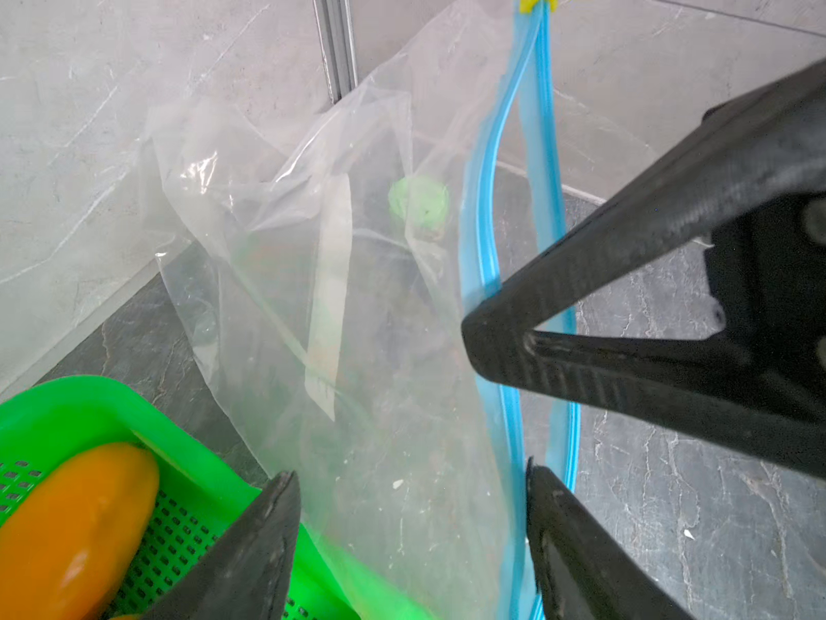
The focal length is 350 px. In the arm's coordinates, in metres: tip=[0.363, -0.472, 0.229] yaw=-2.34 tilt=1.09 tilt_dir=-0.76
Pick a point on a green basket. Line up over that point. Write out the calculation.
Green basket: pixel (65, 389)
Going straight down, the gripper lands at: (414, 535)
Gap right in the picture ≈ -0.224 m
Gap up in the picture ≈ 0.069 m
Picture right, in the arm's axes = (cos(yaw), sin(yaw)) = (cos(-2.34), sin(-2.34)) = (-0.696, -0.718)
Picture up, in the arm's axes = (-sin(yaw), cos(yaw)) = (0.718, -0.696)
Move = gap right · picture right + gap up · picture up = -0.224 · (-0.696, -0.718) + 0.069 · (0.718, -0.696) = (0.205, 0.113) m
Target = tip + move = (0.363, -0.472) + (0.205, 0.113) = (0.568, -0.359) m
Distance to move = √(0.205² + 0.113²) = 0.234 m
Lined up before moving (within 0.02 m)? 0.234 ≥ 0.02, so no
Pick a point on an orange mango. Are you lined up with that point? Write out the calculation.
Orange mango: pixel (61, 537)
Going straight down, the gripper lands at: (414, 535)
Gap right in the picture ≈ -0.210 m
Gap up in the picture ≈ -0.004 m
Picture right, in the arm's axes = (cos(yaw), sin(yaw)) = (cos(-2.34), sin(-2.34)) = (-0.696, -0.718)
Picture up, in the arm's axes = (-sin(yaw), cos(yaw)) = (0.718, -0.696)
Move = gap right · picture right + gap up · picture up = -0.210 · (-0.696, -0.718) + (-0.004) · (0.718, -0.696) = (0.143, 0.154) m
Target = tip + move = (0.363, -0.472) + (0.143, 0.154) = (0.506, -0.318) m
Distance to move = √(0.143² + 0.154²) = 0.210 m
Lined up (within 0.02 m)? 0.210 ≥ 0.02, so no
